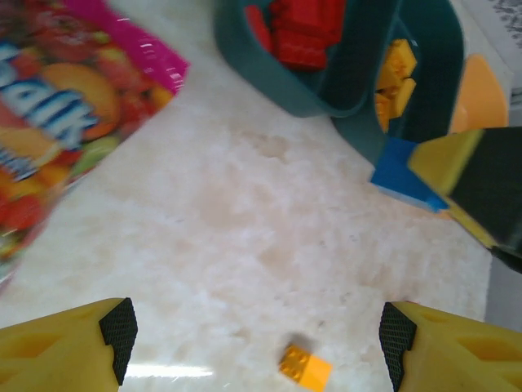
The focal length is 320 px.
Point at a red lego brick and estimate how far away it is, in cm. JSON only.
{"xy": [302, 52], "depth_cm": 33.1}
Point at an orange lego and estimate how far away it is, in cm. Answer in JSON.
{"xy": [308, 371], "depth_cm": 32.0}
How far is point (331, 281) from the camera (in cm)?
38.6
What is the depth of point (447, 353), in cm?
6.4
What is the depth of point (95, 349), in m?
0.073
